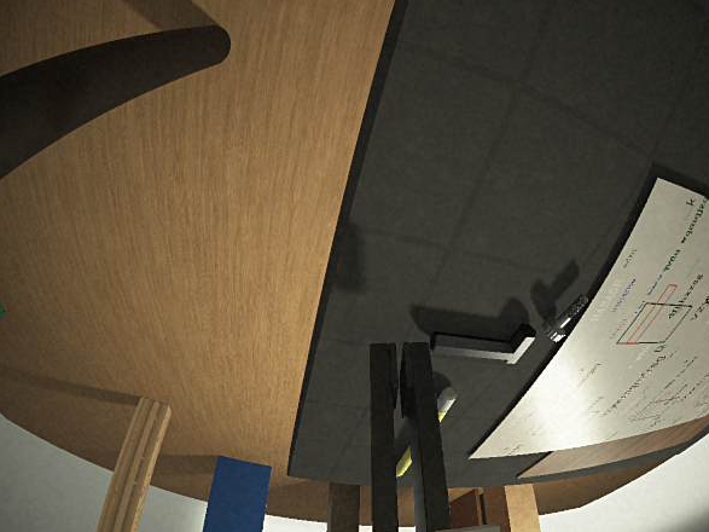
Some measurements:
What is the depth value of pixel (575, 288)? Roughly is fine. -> 0.11 m.
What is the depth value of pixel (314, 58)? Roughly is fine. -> 0.61 m.
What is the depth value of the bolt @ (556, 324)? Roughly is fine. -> 0.12 m.
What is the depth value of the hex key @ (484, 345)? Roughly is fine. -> 0.12 m.
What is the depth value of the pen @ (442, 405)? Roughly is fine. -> 0.15 m.
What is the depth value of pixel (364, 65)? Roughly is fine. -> 0.62 m.
